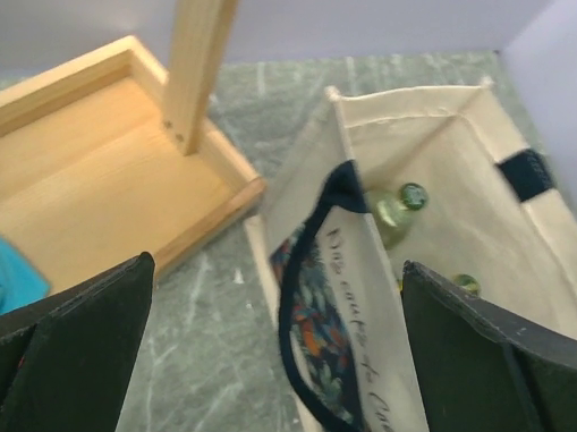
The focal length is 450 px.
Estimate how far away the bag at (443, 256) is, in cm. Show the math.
Real size ≈ 24.5 cm
Endpoints: (280, 336), (561, 199)
Apparent size = sqrt((561 - 280)^2 + (336 - 199)^2) = 313 px
Distance from the camera = focal length * real size / apparent size = 450 * 24.5 / 313 = 35.2 cm
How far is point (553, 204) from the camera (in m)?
0.34
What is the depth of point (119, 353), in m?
0.12
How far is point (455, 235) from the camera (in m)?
0.43
